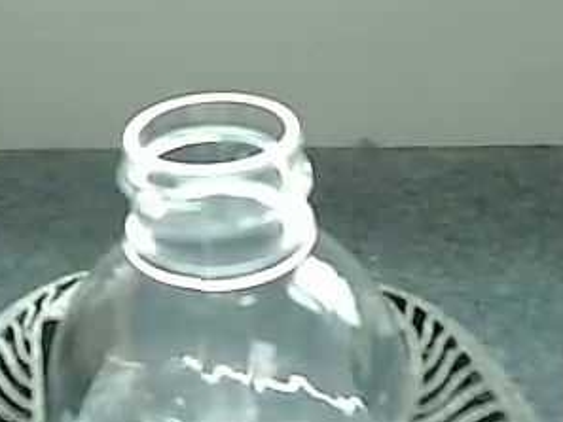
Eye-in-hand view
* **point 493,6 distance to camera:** 0.437 meters
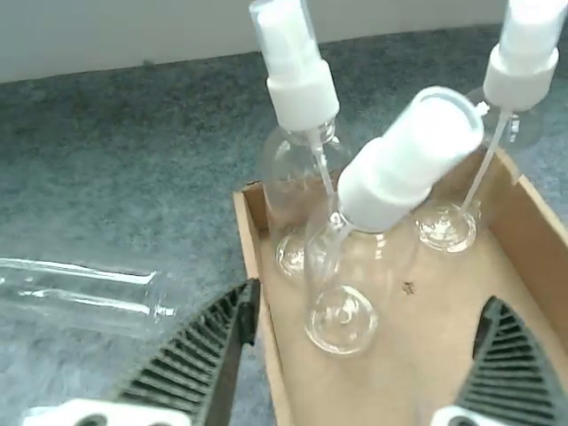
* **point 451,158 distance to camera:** 0.089 meters
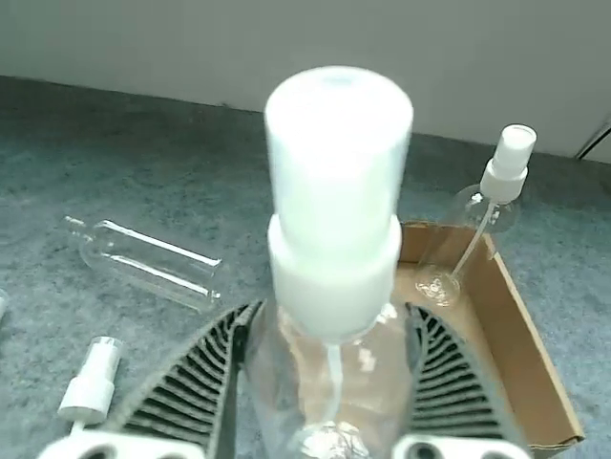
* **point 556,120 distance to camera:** 0.483 meters
